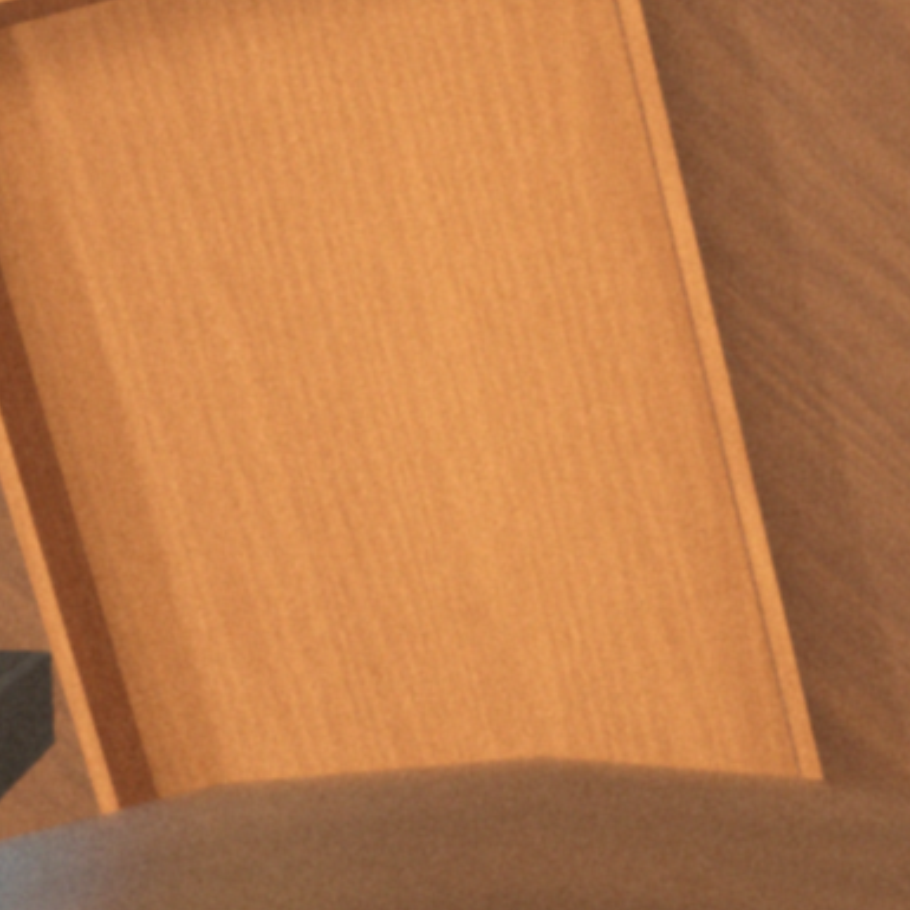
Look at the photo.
* **gripper-frame in-plane gripper move to the tray located at x=353, y=341:** 42 mm left, 25 mm up.
* **end effector centering move for the spot at x=540, y=143:** 1 mm left, 68 mm up.
* **the spot at x=568, y=76 alignment move from the gripper axis:** 5 mm right, 82 mm up.
* **end effector approach distance the tray located at x=353, y=341:** 136 mm.
* **the spot at x=568, y=76 forward distance from tips along the tool axis:** 133 mm.
